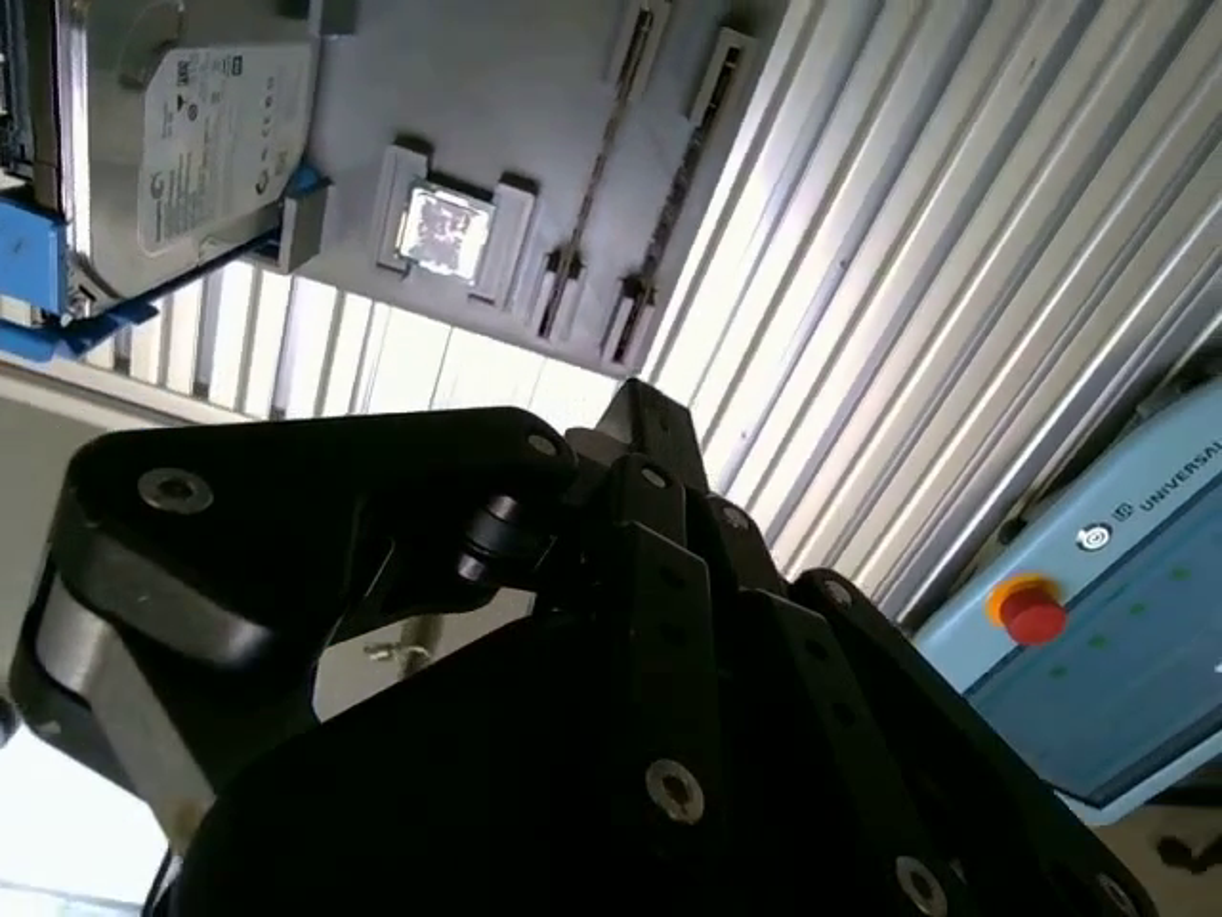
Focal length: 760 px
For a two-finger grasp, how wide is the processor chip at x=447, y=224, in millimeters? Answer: Approximately 37 mm.
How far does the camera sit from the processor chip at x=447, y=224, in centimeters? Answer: Approximately 32.7 cm.
